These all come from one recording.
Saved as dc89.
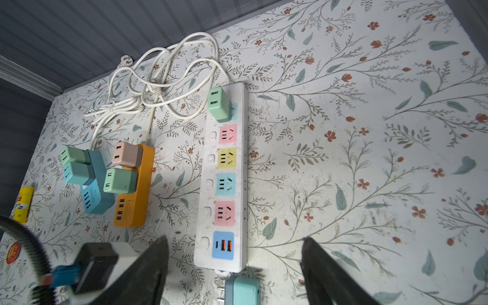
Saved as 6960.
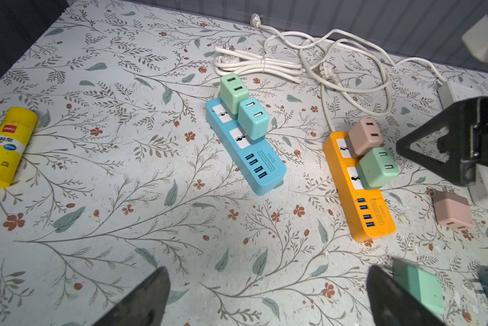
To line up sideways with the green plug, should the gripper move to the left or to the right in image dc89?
left

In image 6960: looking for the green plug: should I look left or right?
right

